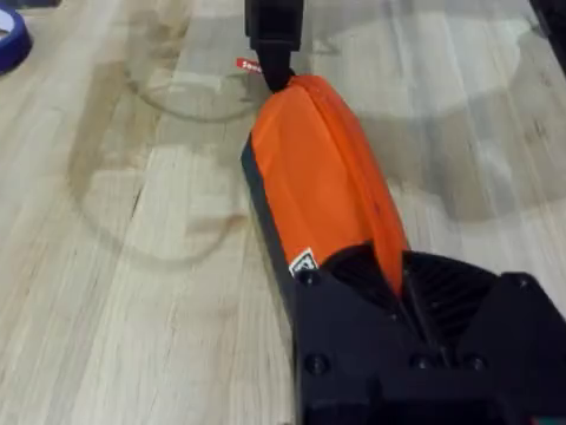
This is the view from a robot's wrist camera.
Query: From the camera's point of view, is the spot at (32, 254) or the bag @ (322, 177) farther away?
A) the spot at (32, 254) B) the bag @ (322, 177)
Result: A
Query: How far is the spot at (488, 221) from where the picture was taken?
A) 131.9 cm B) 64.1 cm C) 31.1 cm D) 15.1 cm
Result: C
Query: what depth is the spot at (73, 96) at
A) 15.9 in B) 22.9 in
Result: A
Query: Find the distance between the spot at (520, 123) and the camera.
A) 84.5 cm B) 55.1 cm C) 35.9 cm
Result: C
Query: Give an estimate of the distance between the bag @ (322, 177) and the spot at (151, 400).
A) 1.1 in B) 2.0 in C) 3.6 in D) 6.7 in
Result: D
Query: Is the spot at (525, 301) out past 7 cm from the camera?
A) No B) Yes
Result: B
